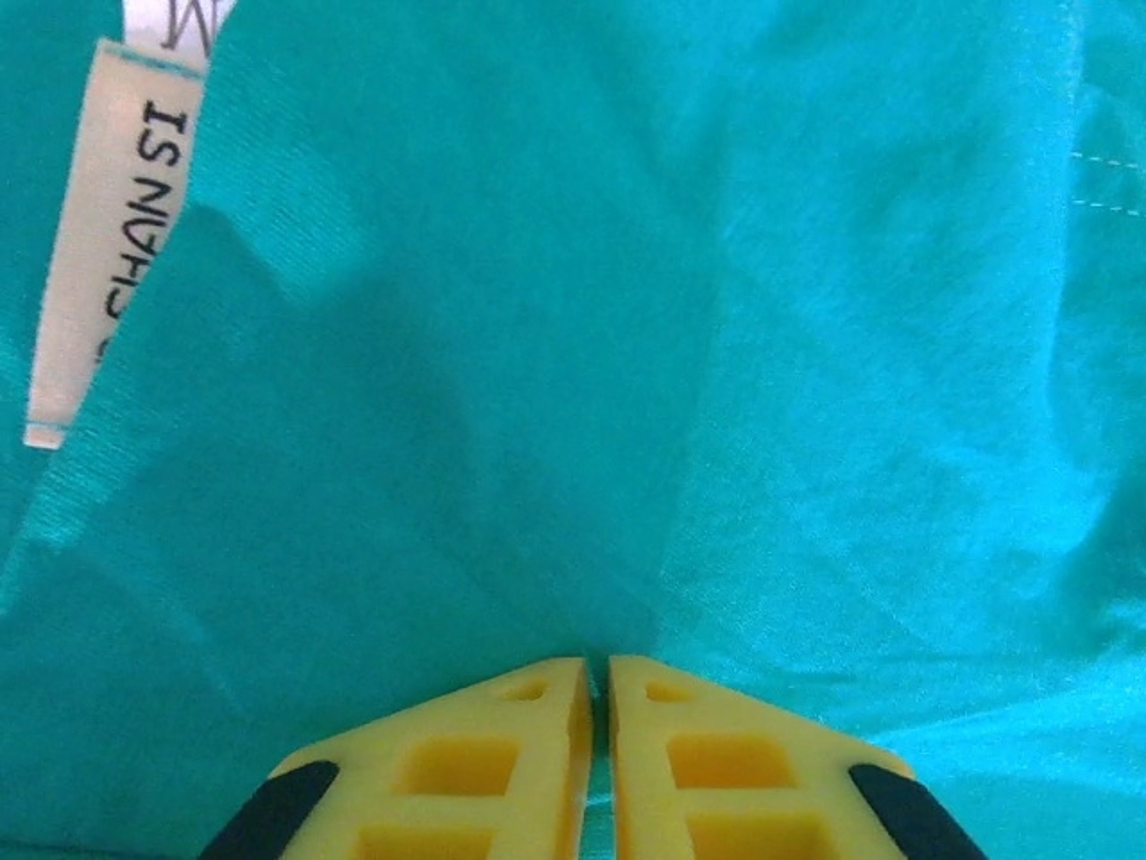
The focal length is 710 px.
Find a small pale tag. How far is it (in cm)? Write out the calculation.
Position in the image: (140, 99)
Edges: (83, 395), (153, 51)
Apparent size = sqrt((153 - 83)^2 + (395 - 51)^2) = 351 px
Physical size ≈ 3.4 cm
Depth = focal length * physical size / apparent size = 710 * 3.4 / 351 = 6.9 cm
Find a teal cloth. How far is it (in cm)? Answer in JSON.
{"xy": [699, 335], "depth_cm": 8.6}
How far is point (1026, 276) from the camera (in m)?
0.099
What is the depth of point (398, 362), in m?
0.077
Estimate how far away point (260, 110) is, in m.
0.069
